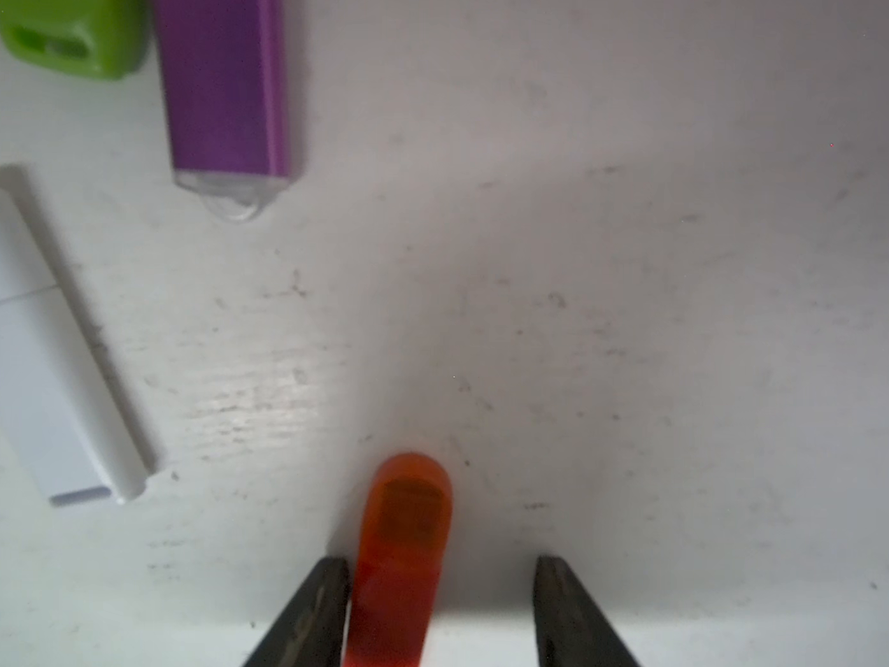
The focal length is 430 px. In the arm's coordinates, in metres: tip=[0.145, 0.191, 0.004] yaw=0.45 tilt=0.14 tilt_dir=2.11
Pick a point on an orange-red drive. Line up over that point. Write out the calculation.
Orange-red drive: pixel (405, 522)
Going straight down, the gripper lands at: (430, 584)
Error right in the image ~ -0.005 m
Error up in the image ~ 0.021 m
Image right, in the arm's axes = (cos(yaw), sin(yaw)) = (cos(0.45), sin(0.45)) = (0.900, 0.435)
Image up, in the arm's axes = (-sin(yaw), cos(yaw)) = (-0.435, 0.900)
Move = error right * image right + error up * image up = -0.005 * (0.900, 0.435) + 0.021 * (-0.435, 0.900) = (-0.014, 0.017) m
Target = tip + move = (0.145, 0.191) + (-0.014, 0.017) = (0.131, 0.208) m
Length of the move = sqrt((-0.014)**2 + 0.017**2) = 0.022 m
Already lined up (within 0.02 m)? 0.022 >= 0.02, so no
